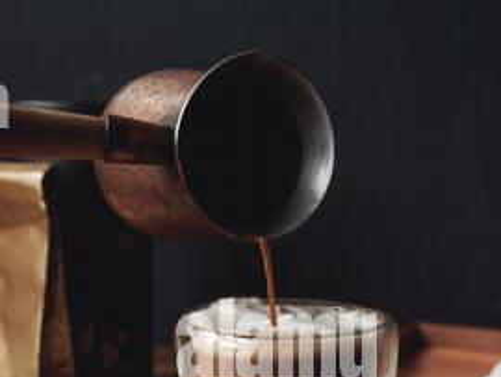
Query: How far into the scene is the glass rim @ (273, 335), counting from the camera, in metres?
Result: 0.576 m.
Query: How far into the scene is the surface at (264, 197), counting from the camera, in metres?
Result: 0.666 m.
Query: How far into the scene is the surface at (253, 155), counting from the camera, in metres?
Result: 0.661 m.
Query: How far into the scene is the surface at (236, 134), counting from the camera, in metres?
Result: 0.657 m.
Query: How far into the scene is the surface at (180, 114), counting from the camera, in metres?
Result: 0.627 m.
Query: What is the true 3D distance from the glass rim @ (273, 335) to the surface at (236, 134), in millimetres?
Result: 121 mm.
